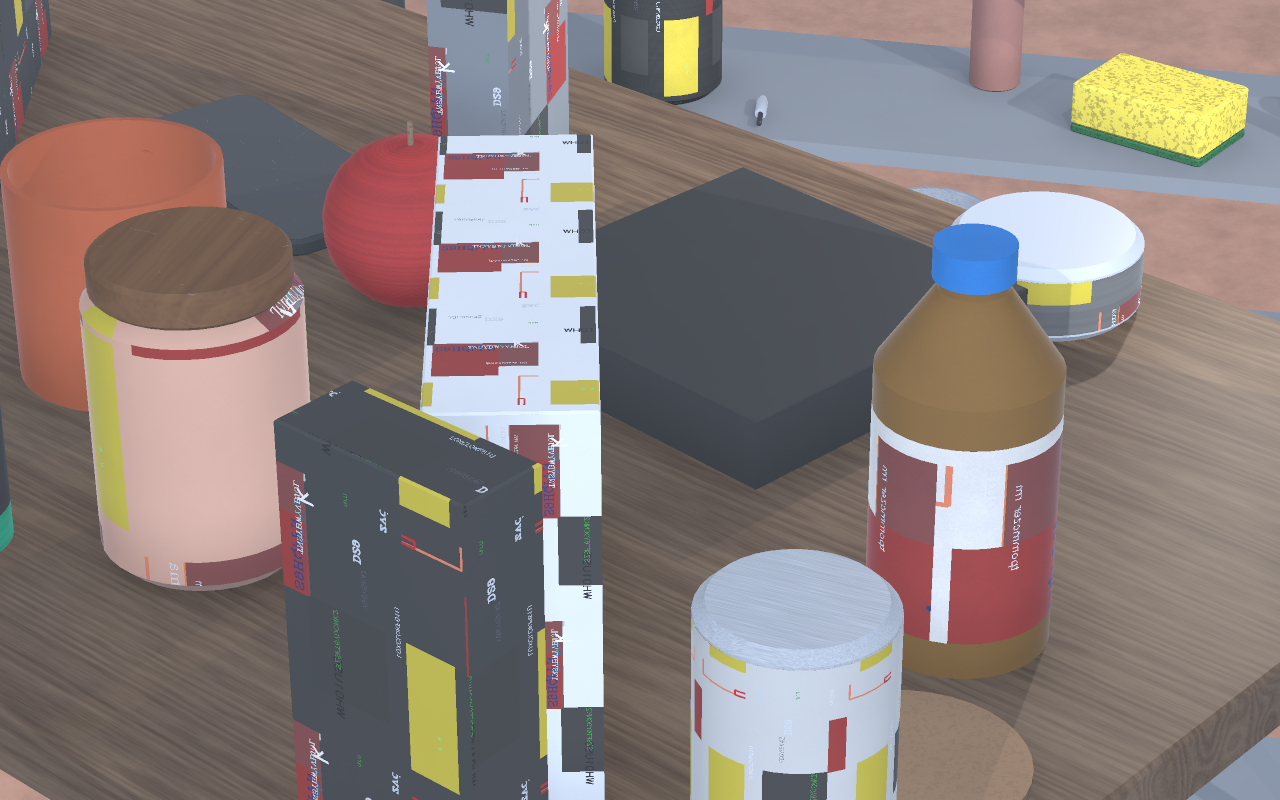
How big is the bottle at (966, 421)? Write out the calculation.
True size ≈ 16.7 cm
Edges: (951, 677), (978, 224)
Size in pixels = sqrt((978 - 951)^2 + (677 - 224)^2) = 454 px
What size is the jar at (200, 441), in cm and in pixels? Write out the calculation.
True size ≈ 14.5 cm
Edges: (185, 207), (210, 590)
Size in pixels = sqrt((210 - 185)^2 + (590 - 207)^2) = 384 px
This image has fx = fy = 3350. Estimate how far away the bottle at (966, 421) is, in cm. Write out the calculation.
Depth = focal length * true size / size in pixels = 3350 * 16.7 / 454 = 123.2 cm
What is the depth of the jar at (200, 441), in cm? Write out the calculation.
Depth = focal length * true size / size in pixels = 3350 * 14.5 / 384 = 126.5 cm
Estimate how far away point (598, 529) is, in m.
1.08
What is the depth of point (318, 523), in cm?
104.1
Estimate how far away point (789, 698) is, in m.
1.02
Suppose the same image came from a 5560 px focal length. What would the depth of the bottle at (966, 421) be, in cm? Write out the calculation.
Depth = focal length * true size / size in pixels = 5560 * 16.7 / 454 = 204.5 cm
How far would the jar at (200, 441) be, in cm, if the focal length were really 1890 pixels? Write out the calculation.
Depth = focal length * true size / size in pixels = 1890 * 14.5 / 384 = 71.4 cm
